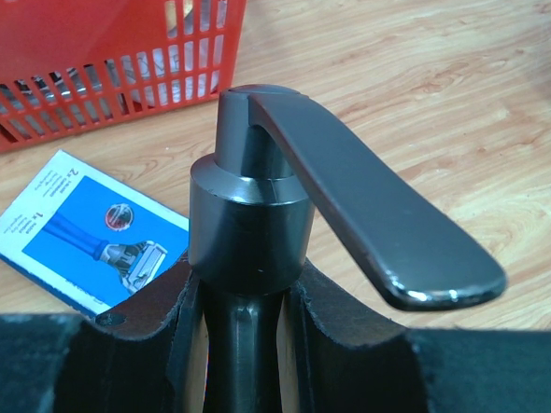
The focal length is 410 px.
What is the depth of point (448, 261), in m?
0.050
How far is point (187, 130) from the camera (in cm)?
45.6
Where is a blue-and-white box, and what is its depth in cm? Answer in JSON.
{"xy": [85, 235], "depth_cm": 36.7}
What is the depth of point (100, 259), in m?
0.357
